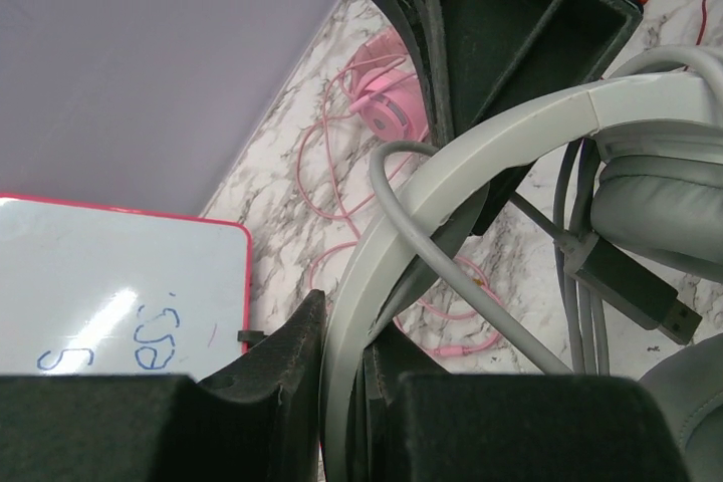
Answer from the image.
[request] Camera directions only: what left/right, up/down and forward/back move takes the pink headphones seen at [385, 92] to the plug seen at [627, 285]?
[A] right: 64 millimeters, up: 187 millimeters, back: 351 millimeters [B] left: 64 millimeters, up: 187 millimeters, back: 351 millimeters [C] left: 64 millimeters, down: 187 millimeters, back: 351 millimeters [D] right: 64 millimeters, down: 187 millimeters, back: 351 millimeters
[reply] D
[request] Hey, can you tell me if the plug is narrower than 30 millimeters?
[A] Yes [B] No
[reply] A
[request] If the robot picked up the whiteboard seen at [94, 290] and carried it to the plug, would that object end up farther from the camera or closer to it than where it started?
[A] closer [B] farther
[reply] A
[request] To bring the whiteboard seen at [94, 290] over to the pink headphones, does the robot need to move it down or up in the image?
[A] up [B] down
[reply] A
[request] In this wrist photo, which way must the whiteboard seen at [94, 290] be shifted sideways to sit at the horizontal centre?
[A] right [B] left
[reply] A
